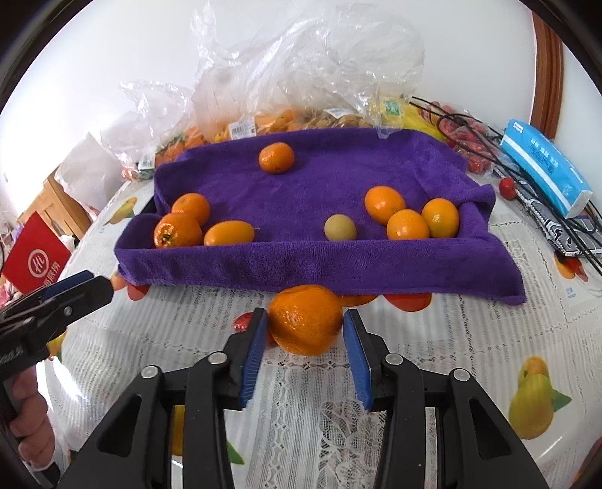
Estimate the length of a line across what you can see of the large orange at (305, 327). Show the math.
Actual size ~ 3.8 cm
Endpoints: (305, 285), (305, 356)
Apparent size = 356 - 285 = 71 px
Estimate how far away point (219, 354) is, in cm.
7.7
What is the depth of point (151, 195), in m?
0.302
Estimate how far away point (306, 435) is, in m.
0.100
